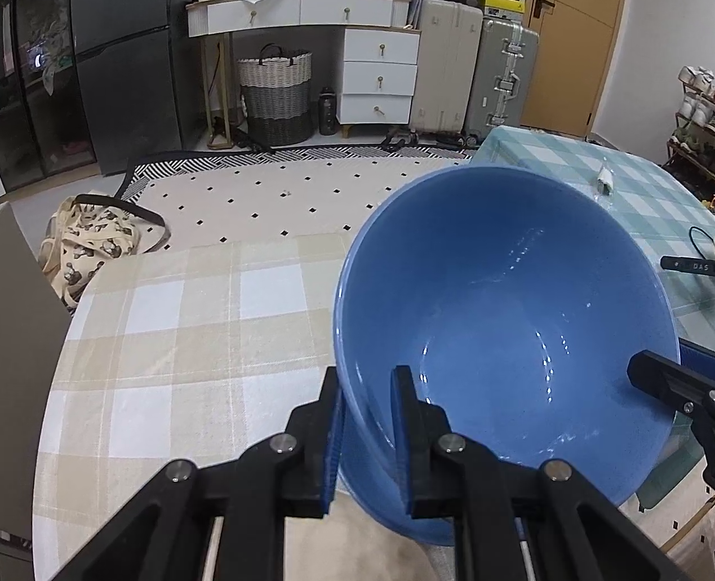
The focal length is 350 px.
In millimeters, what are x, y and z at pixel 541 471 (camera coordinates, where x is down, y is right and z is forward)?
(42, 41, 63)

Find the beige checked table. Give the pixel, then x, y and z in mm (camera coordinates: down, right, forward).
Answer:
[176, 335], at (49, -198, 339)

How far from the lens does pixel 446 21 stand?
114.3 centimetres

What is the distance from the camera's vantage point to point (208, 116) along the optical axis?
147.4cm

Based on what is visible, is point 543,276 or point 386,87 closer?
point 543,276

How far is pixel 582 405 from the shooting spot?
0.146m

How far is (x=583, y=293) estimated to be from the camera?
0.534 ft

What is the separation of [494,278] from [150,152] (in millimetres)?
1668

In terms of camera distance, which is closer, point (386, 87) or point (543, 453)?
point (543, 453)

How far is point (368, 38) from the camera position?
1.187 m

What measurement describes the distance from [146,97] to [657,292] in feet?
5.495

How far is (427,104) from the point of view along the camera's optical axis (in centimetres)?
145.5

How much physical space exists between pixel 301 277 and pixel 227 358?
13.3 cm

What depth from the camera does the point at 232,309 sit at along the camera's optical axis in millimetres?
368

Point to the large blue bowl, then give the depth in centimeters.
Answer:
(503,340), 17.8 centimeters

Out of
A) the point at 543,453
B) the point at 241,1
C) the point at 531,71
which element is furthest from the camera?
the point at 531,71

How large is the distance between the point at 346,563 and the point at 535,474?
21.4 cm

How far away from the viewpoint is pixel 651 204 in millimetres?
480

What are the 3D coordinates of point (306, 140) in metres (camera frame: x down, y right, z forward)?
(-0.714, -0.250, 1.535)
